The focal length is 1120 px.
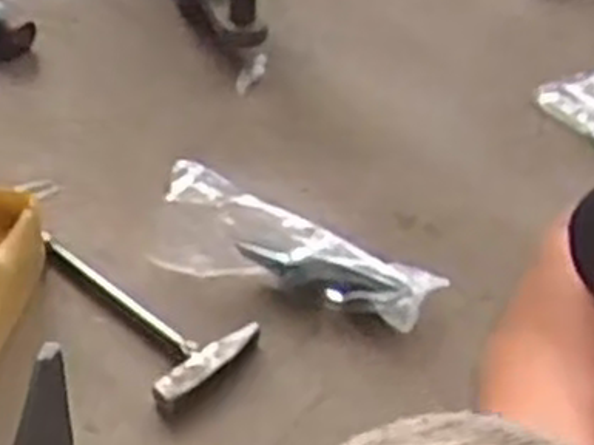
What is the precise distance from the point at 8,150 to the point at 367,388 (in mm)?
507

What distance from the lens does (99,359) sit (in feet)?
3.423

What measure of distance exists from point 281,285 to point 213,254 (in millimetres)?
76

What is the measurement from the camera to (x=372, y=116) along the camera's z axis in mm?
1419

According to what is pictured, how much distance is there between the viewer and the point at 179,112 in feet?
4.477

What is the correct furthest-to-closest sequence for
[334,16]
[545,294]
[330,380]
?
[334,16], [330,380], [545,294]

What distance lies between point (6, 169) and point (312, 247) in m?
0.374

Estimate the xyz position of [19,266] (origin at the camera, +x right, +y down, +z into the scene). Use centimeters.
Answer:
(-25.2, 4.0, 100.5)

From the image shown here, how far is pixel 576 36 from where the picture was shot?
1.623 meters

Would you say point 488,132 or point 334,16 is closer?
point 488,132

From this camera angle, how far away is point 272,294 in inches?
44.96

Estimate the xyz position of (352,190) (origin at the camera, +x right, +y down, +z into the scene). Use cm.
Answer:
(6.4, -3.7, 130.4)

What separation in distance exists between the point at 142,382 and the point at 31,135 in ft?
1.328

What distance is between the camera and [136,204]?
123.3 cm

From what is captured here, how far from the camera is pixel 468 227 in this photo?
1275 mm

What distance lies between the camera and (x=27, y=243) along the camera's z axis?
3.345ft

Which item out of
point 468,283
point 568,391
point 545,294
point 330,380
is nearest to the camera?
point 568,391

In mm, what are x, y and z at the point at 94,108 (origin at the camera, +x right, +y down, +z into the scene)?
(-247, -139, 1353)

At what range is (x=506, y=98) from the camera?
4.784ft

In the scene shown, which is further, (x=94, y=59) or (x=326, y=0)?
(x=326, y=0)

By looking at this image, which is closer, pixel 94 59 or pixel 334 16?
pixel 94 59

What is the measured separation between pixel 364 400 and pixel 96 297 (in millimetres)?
284

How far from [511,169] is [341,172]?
0.199 metres
